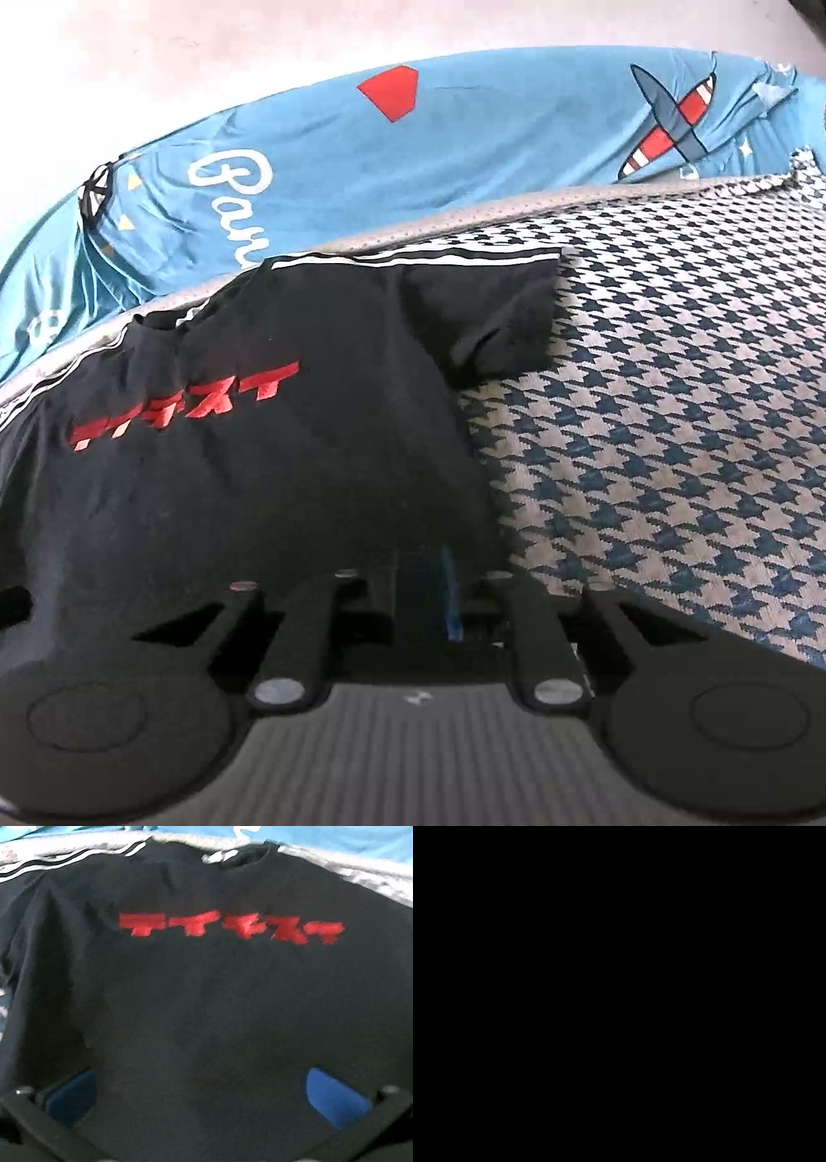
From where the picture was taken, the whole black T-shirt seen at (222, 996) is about 9.3 inches away.
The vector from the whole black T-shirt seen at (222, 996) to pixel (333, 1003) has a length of 3.4 inches.
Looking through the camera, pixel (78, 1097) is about 4.4 inches away.
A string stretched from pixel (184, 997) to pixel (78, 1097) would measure 5.0 inches.
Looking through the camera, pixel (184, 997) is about 9.1 inches away.
